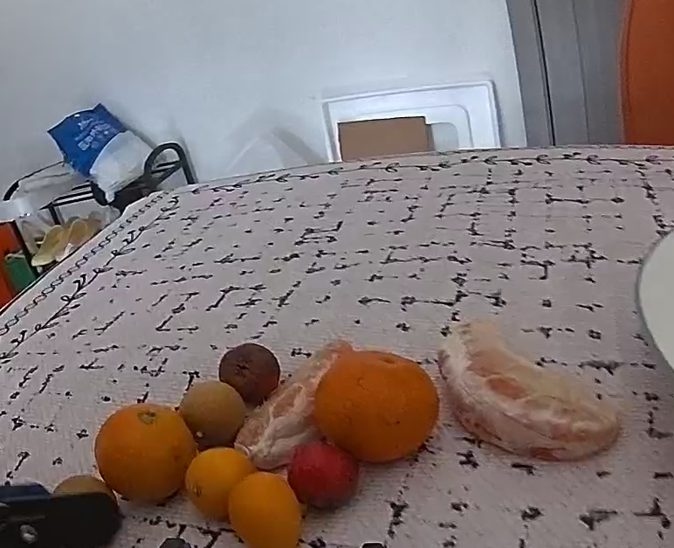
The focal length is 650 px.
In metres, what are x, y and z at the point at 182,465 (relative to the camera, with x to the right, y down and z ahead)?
(-0.056, 0.069, 0.226)

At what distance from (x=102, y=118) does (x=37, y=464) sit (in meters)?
1.87

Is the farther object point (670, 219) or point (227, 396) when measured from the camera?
point (670, 219)

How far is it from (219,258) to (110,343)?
10.2 centimetres

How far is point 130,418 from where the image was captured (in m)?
0.23

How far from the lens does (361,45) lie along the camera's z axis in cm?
169.9

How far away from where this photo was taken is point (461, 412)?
232 millimetres

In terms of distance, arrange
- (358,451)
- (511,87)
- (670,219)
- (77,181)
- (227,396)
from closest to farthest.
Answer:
(358,451) → (227,396) → (670,219) → (511,87) → (77,181)

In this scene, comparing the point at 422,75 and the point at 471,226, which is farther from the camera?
the point at 422,75

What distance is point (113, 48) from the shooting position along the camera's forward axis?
6.157 ft

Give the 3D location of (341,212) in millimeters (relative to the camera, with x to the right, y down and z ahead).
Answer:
(4, -42, 448)

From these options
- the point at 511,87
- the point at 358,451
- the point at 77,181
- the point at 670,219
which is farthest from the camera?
the point at 77,181

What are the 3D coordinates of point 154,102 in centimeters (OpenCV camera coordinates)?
(-55.3, -55.0, 194.0)

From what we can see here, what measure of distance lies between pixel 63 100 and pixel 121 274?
1829 millimetres

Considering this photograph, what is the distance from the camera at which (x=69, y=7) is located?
1.83m

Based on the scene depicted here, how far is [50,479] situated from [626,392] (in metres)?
0.24

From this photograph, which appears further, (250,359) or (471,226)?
(471,226)

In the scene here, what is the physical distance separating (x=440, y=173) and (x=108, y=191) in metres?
1.56

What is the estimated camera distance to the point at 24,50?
193.0 centimetres

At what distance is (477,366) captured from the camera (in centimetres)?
23.8

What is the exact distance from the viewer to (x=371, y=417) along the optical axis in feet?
0.69

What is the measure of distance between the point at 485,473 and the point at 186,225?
348 mm

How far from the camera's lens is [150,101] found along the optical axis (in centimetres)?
194.3
